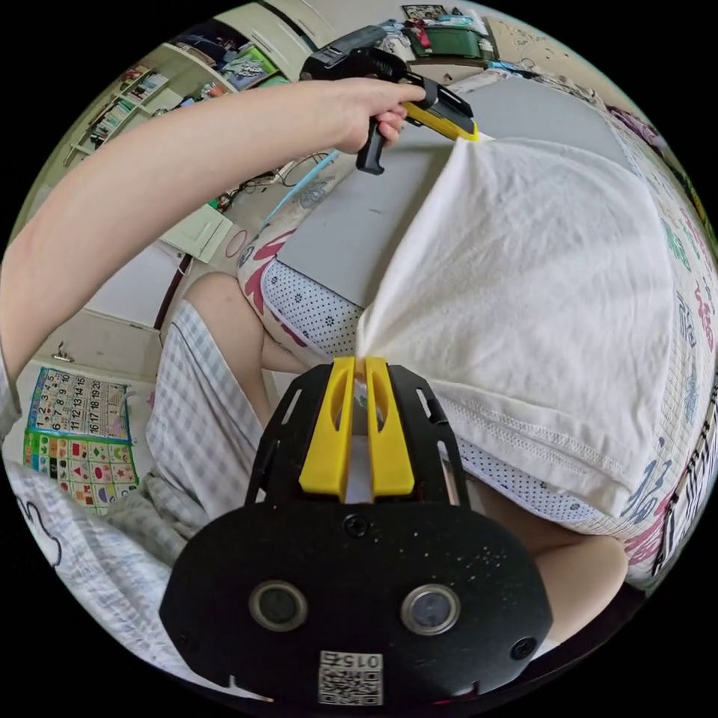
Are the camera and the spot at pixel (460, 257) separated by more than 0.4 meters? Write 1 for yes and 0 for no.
0
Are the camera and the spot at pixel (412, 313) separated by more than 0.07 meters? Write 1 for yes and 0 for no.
1
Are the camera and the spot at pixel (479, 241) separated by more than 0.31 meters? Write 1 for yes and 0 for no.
0
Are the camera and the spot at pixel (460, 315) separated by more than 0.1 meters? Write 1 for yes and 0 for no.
1
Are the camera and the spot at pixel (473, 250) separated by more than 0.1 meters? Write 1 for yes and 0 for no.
1
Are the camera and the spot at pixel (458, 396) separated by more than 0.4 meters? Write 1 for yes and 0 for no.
0
